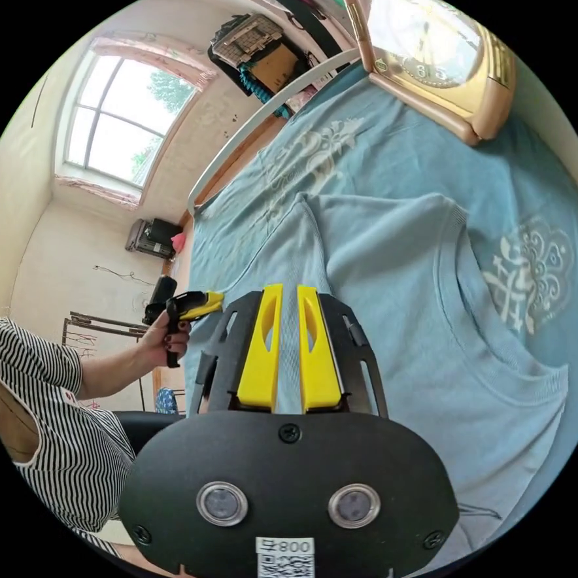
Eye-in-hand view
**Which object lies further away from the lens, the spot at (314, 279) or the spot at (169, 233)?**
spot at (169, 233)

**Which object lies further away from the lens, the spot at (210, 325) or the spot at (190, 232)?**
spot at (190, 232)

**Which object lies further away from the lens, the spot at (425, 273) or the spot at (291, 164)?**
spot at (291, 164)

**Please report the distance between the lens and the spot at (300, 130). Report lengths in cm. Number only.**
48.1

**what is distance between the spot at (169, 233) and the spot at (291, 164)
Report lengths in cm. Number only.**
477.1

